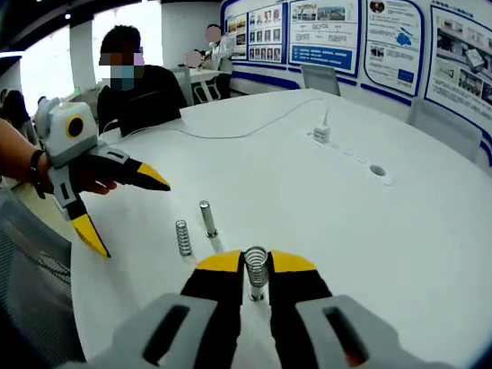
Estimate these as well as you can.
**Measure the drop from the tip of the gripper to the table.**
I'd estimate 88 mm.

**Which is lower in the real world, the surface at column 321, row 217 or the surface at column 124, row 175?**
The surface at column 321, row 217 is lower.

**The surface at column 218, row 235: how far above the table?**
It's 0 mm up.

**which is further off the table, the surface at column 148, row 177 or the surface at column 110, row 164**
The surface at column 110, row 164 is higher.

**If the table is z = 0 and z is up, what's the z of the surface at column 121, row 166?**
Its height is 101 mm.

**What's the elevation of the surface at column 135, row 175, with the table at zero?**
Its height is 90 mm.

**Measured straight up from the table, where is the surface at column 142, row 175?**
Its height is 88 mm.

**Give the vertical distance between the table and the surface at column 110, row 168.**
It's 101 mm up.

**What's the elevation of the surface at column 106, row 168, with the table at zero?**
Its height is 102 mm.

